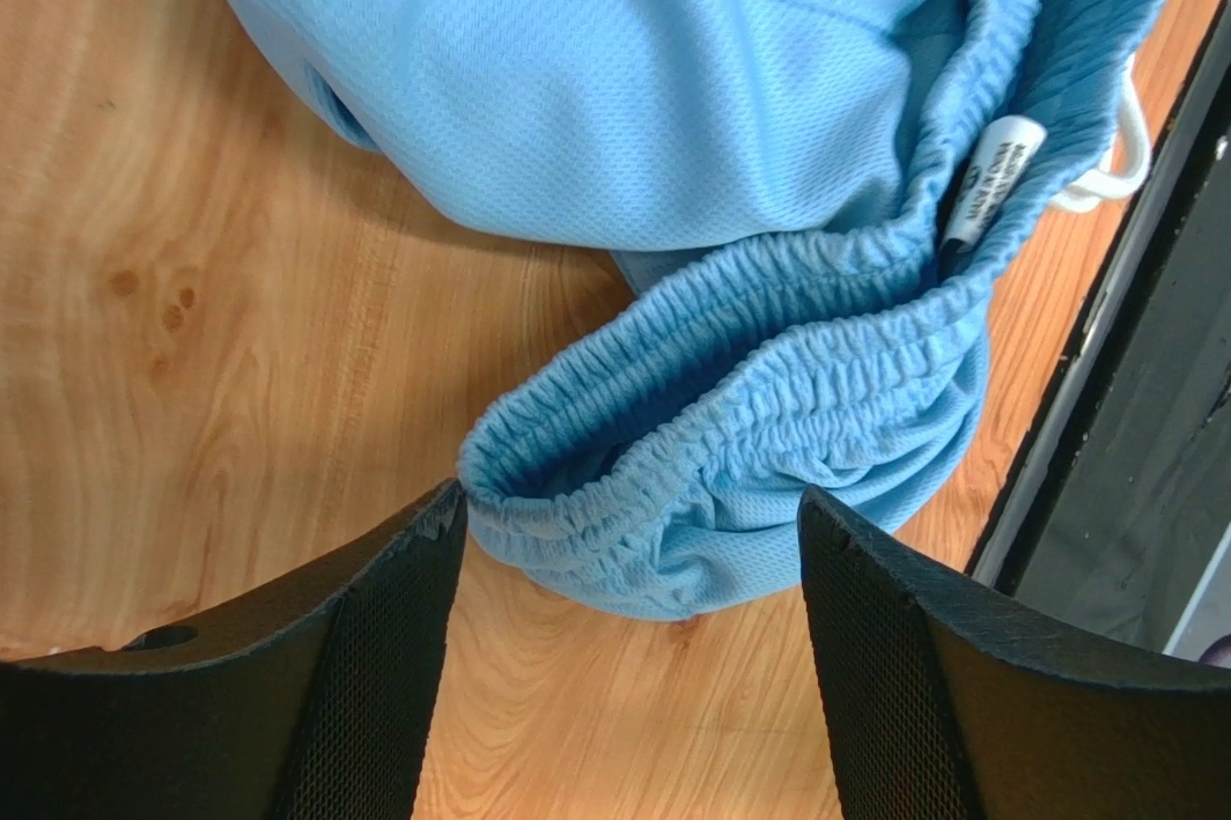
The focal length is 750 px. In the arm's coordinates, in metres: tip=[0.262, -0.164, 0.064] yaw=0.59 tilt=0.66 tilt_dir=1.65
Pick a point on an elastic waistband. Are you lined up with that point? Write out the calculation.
Elastic waistband: at (721, 465)
Spot straight below the gripper: (622, 494)
Gap right in the image: about 0.025 m
Gap up in the image: about 0.001 m
Image right, in the arm's axes = (cos(yaw), sin(yaw)) = (cos(0.59), sin(0.59)) = (0.831, 0.556)
Image up, in the arm's axes = (-sin(yaw), cos(yaw)) = (-0.556, 0.831)
Move = gap right * image right + gap up * image up = 0.025 * (0.831, 0.556) + 0.001 * (-0.556, 0.831) = (0.020, 0.015) m
Goal = tip + move = (0.262, -0.164) + (0.020, 0.015) = (0.282, -0.149) m
Distance to move = sqrt(0.020^2 + 0.015^2) = 0.025 m
Lined up (within 0.02 m)? 0.025 >= 0.02, so no
